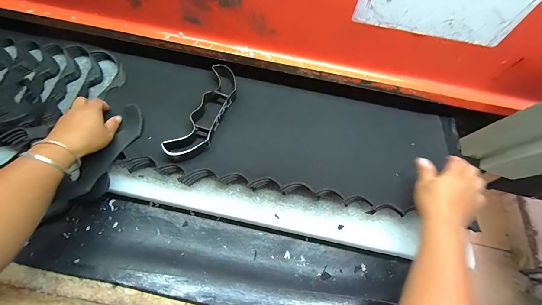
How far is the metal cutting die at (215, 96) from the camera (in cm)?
52.8
